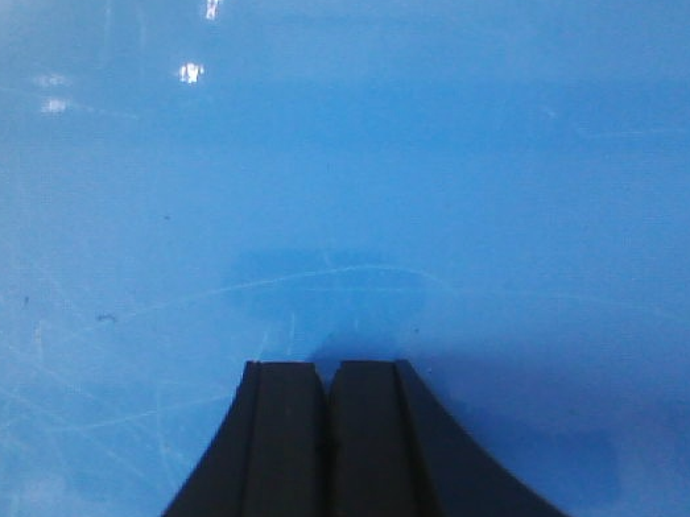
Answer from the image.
**how far is it point (567, 512) to the door seen at (326, 140)
Tell me briefly.**
Somewhere around 0.082m.

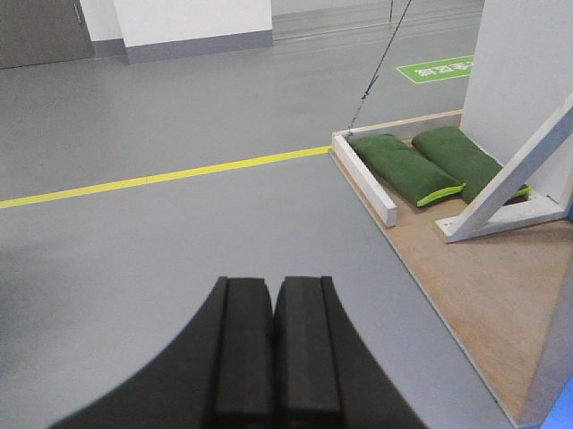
**how far is it the white kerb seen at (363, 180) to point (184, 27)
Tell me briefly.**
Somewhere around 1.897m.

